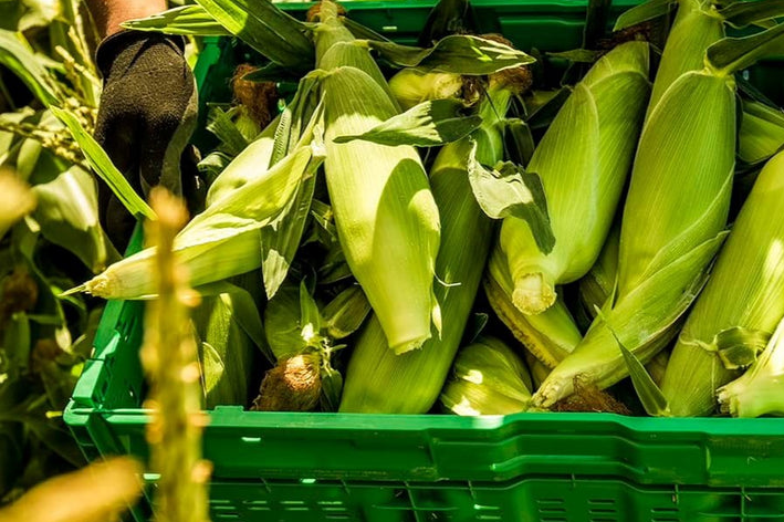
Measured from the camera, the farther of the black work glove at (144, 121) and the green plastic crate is the black work glove.
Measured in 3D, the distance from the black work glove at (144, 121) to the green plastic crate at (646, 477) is 1.4ft.
